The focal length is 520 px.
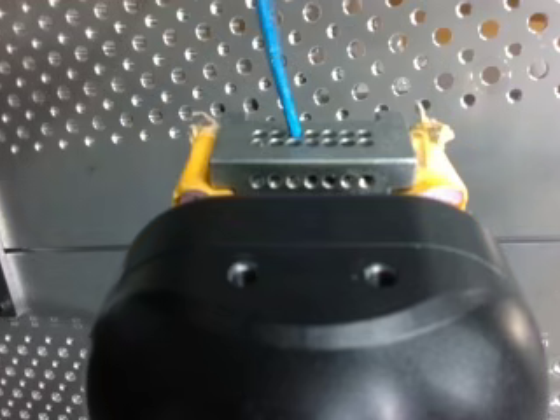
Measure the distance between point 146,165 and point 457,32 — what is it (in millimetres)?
187

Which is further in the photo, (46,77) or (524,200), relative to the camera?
(46,77)

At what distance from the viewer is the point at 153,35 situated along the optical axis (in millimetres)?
289

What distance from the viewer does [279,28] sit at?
0.265m

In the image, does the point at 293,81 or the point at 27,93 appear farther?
the point at 27,93

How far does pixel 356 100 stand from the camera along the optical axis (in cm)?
26.2

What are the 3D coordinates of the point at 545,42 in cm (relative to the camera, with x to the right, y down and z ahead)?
(11.6, -7.3, 22.7)

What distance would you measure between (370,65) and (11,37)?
8.55 inches

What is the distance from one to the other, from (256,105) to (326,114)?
0.041 m

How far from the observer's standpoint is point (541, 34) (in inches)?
8.93

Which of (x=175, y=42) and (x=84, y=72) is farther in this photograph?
(x=84, y=72)

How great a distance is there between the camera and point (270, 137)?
5.00 inches

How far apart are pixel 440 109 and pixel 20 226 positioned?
28.7cm

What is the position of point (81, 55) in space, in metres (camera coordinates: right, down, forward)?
(-0.115, -0.090, 0.310)

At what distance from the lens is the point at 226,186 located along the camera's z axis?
4.86 inches

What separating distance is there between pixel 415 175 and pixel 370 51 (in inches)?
5.97

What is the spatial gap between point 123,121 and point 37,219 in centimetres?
10.3

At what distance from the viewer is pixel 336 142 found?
0.123 metres

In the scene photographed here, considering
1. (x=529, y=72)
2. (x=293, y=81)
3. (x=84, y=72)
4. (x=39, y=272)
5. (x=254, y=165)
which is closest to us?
(x=254, y=165)

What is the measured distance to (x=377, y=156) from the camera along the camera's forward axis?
117 mm

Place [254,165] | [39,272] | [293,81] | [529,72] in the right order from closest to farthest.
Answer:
[254,165], [529,72], [293,81], [39,272]

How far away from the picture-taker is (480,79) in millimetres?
240

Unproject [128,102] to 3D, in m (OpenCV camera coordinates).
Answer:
(-0.087, -0.062, 0.307)
